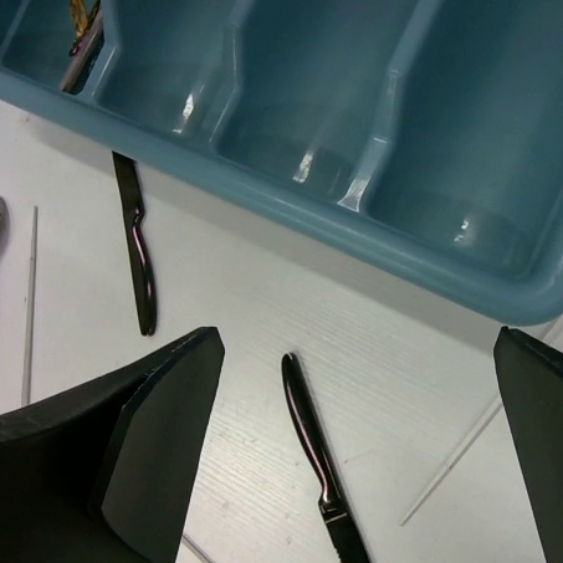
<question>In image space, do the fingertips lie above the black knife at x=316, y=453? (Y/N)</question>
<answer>Y.</answer>
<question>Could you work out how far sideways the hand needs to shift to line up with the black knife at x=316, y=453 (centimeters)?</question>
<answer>The arm's lateral step to align the jaws with the black knife at x=316, y=453 is 2.7 cm left.</answer>
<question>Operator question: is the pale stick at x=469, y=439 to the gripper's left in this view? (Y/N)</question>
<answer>N</answer>
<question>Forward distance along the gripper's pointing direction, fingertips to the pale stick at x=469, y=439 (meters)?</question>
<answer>The forward distance from the fingertips along the tool axis to the pale stick at x=469, y=439 is 0.042 m.</answer>
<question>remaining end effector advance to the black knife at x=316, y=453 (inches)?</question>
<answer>The forward offset of the black knife at x=316, y=453 from the gripper's fingertips along the tool axis is 1.7 in.</answer>
